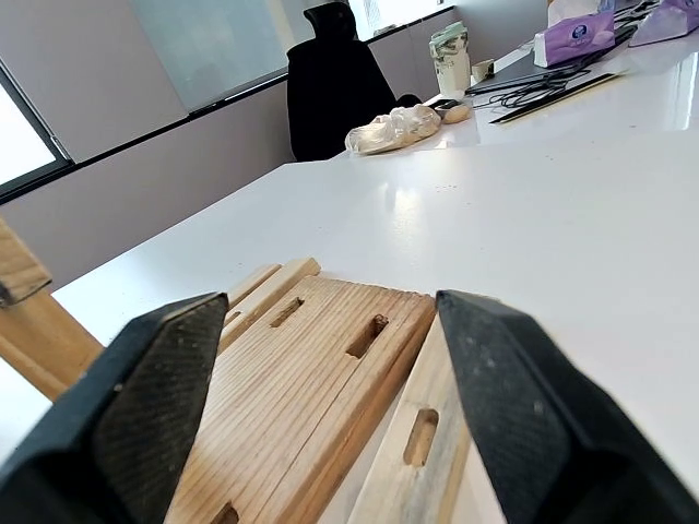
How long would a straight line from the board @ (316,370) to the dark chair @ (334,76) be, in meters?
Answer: It comes to 1.294 m.
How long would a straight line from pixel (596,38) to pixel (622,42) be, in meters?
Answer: It comes to 0.125 m.
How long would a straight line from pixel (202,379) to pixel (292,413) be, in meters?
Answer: It comes to 0.113 m.
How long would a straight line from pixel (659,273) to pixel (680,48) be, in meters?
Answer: It comes to 0.655 m.
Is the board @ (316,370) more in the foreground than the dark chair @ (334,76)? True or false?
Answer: true
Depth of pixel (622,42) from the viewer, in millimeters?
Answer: Maybe 688 mm.
